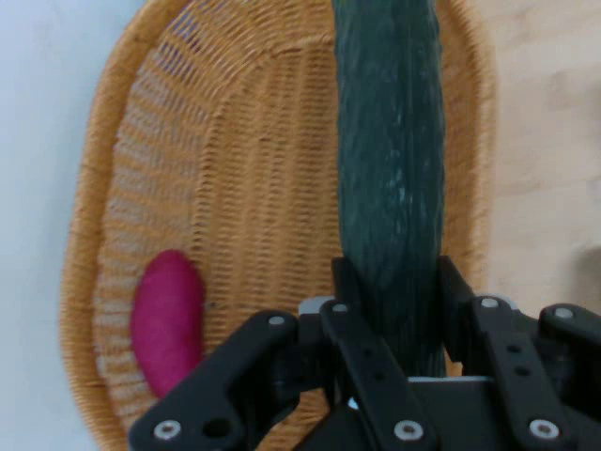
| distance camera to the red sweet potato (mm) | 373 |
